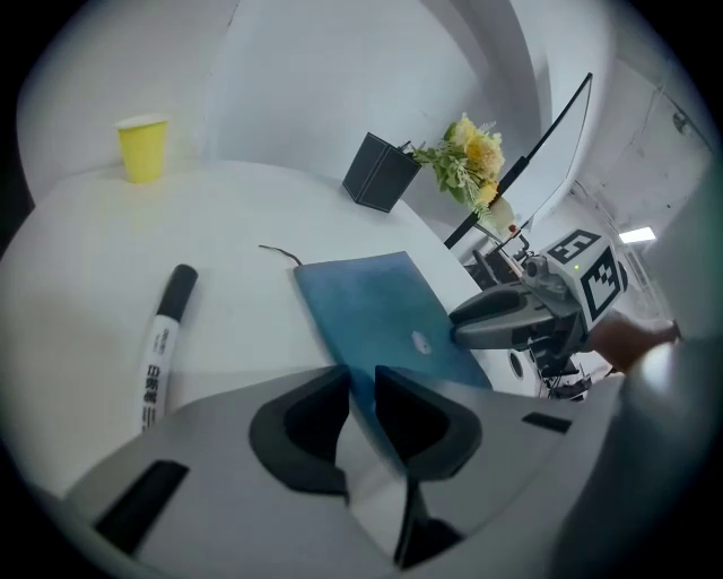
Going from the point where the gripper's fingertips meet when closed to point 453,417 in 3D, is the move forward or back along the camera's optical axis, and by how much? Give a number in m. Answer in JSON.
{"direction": "back", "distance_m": 0.065}

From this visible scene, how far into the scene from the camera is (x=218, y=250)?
120mm

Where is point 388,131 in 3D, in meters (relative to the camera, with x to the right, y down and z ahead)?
(0.090, -0.513, 0.446)

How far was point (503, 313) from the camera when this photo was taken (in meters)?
0.148

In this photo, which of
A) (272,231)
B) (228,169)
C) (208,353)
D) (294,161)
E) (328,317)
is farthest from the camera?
(294,161)

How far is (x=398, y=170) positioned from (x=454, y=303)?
252mm

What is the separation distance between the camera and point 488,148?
18.8cm

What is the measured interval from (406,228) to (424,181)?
1.869 feet

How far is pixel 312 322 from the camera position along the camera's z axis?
126 millimetres

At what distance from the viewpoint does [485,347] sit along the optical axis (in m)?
0.144

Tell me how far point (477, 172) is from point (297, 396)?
35.4 centimetres

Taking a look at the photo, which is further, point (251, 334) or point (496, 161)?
point (496, 161)

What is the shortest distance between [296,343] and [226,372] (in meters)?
0.049

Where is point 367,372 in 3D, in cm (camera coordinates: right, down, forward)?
(0.5, 6.6, 12.0)

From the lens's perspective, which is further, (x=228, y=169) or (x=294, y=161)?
(x=294, y=161)

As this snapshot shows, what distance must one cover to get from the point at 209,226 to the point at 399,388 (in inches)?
8.04

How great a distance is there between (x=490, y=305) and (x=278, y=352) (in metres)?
0.241

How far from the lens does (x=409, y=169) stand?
0.895ft

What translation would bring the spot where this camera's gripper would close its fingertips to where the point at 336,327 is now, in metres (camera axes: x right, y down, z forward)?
(-0.028, -0.020, 0.023)

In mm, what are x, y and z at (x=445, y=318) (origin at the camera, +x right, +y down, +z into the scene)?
(100, 38, 186)

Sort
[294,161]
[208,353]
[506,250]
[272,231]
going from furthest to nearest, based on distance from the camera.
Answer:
[506,250]
[294,161]
[272,231]
[208,353]

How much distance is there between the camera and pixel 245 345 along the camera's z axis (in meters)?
0.094

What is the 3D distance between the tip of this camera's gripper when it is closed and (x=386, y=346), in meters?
0.030

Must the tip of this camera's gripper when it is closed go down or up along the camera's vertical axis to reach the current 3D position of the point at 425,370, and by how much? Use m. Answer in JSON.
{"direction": "down", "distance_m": 0.022}

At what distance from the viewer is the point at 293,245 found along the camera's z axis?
0.164 m

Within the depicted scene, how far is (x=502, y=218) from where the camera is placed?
524 millimetres

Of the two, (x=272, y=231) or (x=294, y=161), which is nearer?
(x=272, y=231)
